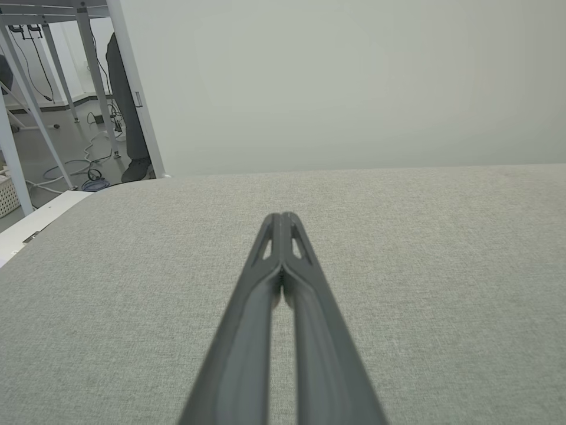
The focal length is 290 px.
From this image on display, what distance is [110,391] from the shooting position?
0.661ft

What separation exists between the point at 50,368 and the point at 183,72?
0.591m

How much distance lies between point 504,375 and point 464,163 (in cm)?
64.7

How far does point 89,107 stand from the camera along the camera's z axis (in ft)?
7.997

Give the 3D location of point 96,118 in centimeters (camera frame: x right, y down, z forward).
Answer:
(-145.8, -73.2, 212.6)

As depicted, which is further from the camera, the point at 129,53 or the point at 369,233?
the point at 129,53

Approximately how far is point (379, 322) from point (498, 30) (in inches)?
25.68

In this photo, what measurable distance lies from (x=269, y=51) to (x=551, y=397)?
641 millimetres

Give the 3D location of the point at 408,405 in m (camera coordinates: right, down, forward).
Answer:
(0.082, 0.126, 0.190)

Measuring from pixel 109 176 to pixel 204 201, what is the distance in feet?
4.008

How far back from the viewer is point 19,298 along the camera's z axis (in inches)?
10.83

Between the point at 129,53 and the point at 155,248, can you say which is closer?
the point at 155,248

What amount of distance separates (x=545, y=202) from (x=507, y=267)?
16.5 centimetres

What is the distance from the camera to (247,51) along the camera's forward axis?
0.585 m

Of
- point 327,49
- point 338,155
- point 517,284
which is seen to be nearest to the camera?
point 517,284

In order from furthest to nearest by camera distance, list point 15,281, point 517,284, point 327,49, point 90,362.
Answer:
point 327,49 → point 15,281 → point 517,284 → point 90,362

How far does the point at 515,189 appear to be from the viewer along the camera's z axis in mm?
394

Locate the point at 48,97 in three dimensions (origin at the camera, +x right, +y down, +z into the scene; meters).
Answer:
(-1.925, -0.943, 2.181)

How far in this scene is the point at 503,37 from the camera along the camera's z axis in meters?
0.562

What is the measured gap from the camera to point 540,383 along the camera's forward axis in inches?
7.67

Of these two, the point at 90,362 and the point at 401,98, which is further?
the point at 401,98

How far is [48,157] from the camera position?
5.379 feet

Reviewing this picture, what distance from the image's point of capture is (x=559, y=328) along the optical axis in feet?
0.737
